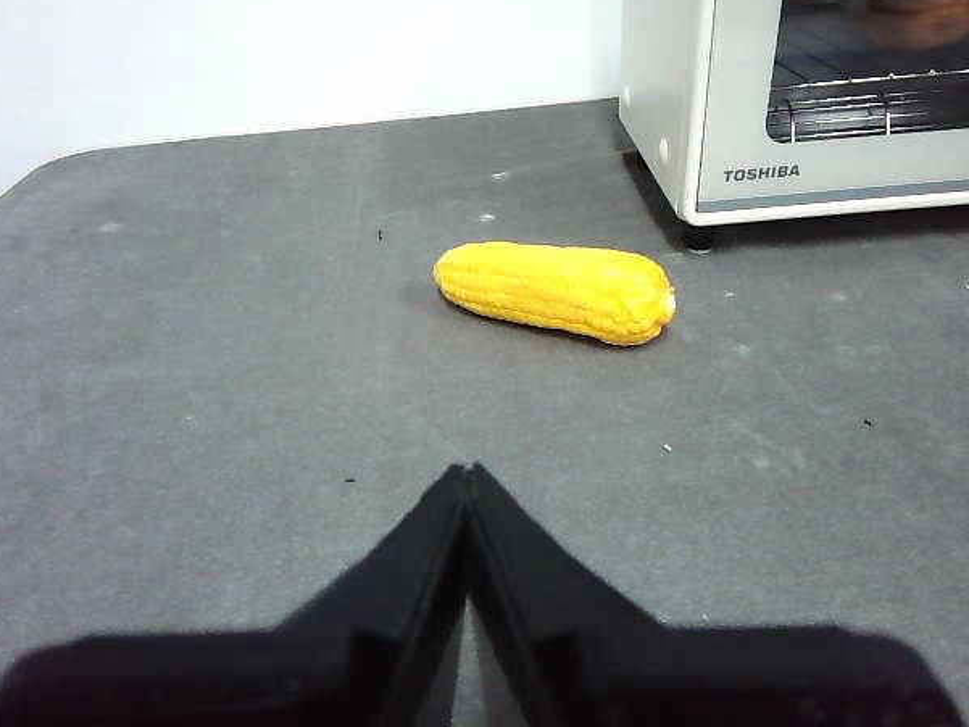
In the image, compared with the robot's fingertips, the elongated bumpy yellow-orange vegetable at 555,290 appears higher.
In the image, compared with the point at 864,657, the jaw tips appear higher.
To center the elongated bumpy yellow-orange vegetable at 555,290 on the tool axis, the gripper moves 43 millimetres to the right and 32 millimetres down.
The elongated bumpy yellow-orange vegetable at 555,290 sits 247 millimetres from the gripper's fingertips.
